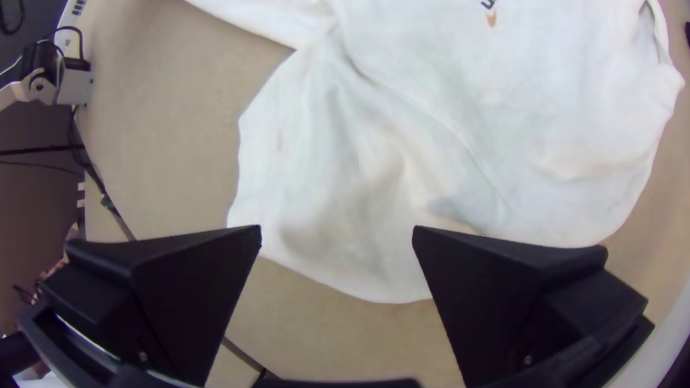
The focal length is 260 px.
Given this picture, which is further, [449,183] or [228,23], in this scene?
[228,23]

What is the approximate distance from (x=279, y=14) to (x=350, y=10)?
0.051 m

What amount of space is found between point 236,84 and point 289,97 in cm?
4.8

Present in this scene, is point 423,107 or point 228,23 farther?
point 228,23

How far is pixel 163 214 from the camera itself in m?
0.204

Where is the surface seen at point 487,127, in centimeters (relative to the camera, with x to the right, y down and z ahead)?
(8.0, -3.5, 12.6)

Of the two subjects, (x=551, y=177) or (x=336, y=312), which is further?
(x=336, y=312)

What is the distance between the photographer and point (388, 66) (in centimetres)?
12.8

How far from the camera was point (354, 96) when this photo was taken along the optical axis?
0.420ft

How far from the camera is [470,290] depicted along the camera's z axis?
7.0 cm

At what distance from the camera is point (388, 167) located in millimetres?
138

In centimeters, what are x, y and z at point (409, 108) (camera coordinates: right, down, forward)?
(3.4, -4.5, 12.9)

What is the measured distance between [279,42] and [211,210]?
0.135 meters

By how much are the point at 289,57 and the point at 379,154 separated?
85 millimetres

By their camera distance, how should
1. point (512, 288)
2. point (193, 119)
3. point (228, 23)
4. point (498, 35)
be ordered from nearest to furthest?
point (512, 288) → point (498, 35) → point (228, 23) → point (193, 119)

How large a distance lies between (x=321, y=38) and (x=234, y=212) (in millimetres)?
133

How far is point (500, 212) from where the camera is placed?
13.1 cm

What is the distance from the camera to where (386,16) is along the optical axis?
0.125 metres

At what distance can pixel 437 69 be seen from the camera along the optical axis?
125 millimetres

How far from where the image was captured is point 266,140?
157 mm

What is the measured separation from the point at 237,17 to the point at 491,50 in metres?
0.176

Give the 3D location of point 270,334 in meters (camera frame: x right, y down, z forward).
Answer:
(-0.063, 0.124, 0.197)

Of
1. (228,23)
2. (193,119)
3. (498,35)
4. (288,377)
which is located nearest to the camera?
(498,35)
